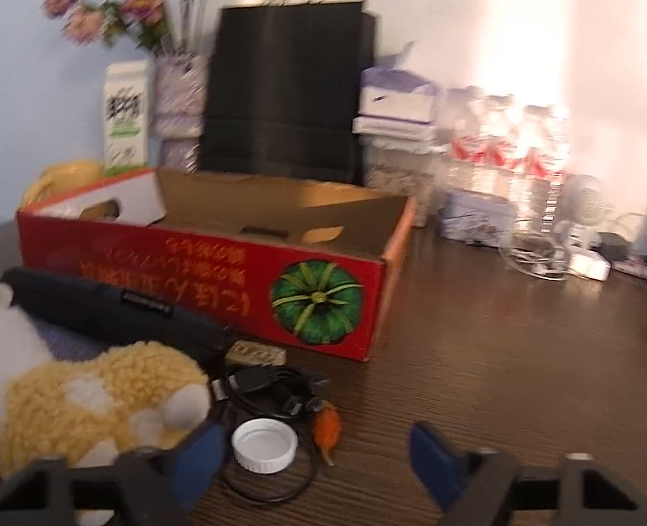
Is the point at [78, 69] located more distant from the camera compared to the white cap at [264, 446]? Return a boolean.
True
If you stretched a string from the point at [390, 391] straight to the white cap at [264, 446], how long would it be, in centimeters?
In the real scene, the point at [390, 391] and the white cap at [264, 446] are separated by 9.4 centimeters, point to point.
Give me the direct distance from the black pouch at [111, 302] to the red cardboard box at [210, 261]. I need it in centimeters.
The distance separating the black pouch at [111, 302] and the red cardboard box at [210, 261] is roughly 8.0 centimeters.
how far away is the point at [173, 416] from the point at [130, 240]
I need it in centimeters.
The segment joining the point at [130, 240] and the point at [173, 416] has a length of 17.3 centimeters.
In this picture, how far from the camera is the red cardboard box at [210, 261], in centimeters?
Along the camera's viewing axis, the red cardboard box at [210, 261] is 28.1 centimeters out.
